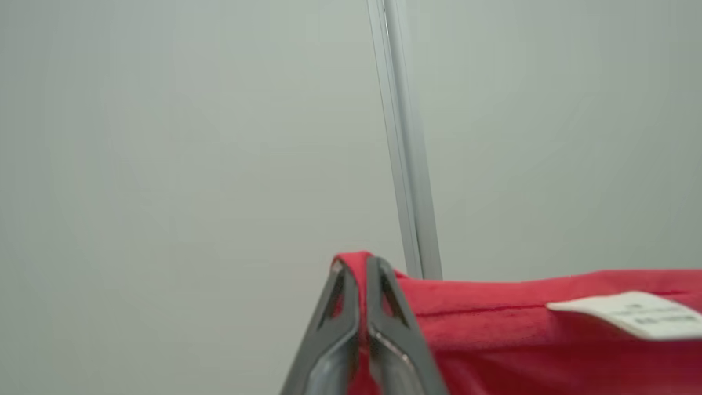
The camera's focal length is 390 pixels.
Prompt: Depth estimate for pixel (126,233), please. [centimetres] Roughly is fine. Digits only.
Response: 55

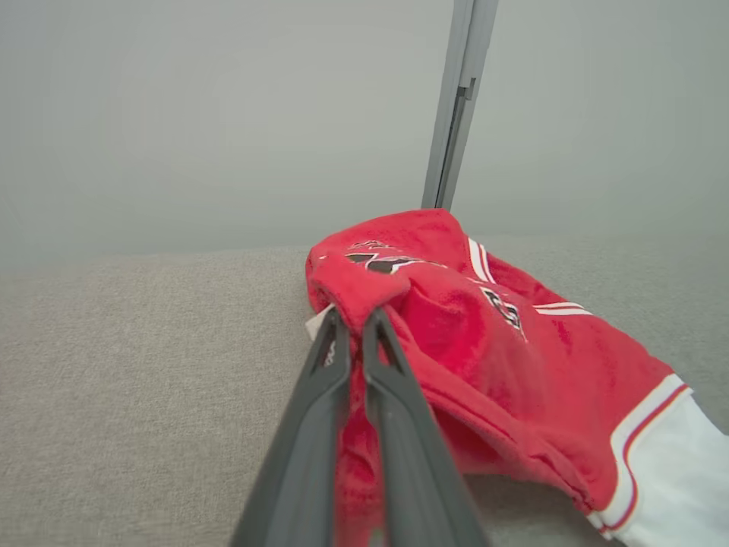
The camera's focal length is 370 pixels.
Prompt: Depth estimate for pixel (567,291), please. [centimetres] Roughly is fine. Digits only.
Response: 36

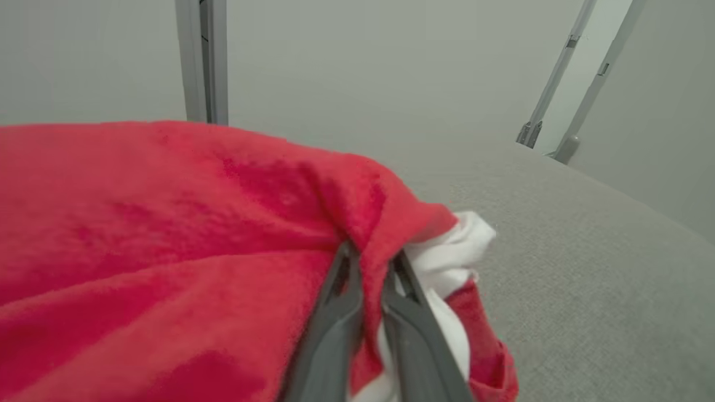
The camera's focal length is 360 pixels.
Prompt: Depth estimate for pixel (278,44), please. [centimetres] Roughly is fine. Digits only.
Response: 58

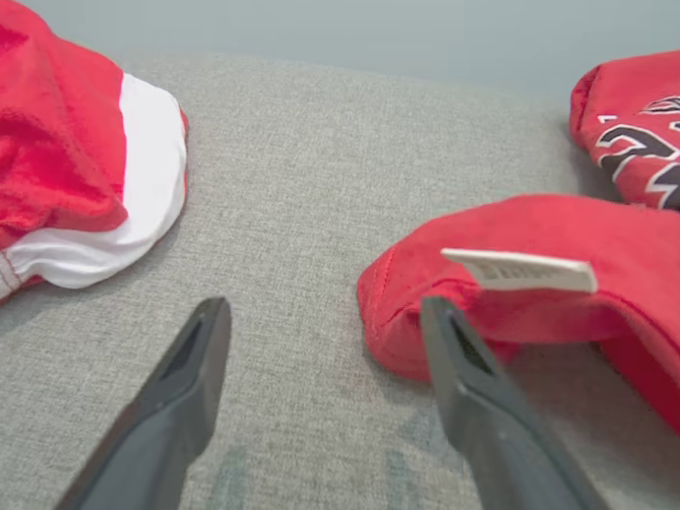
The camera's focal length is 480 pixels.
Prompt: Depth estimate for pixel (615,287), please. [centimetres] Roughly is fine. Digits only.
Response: 11

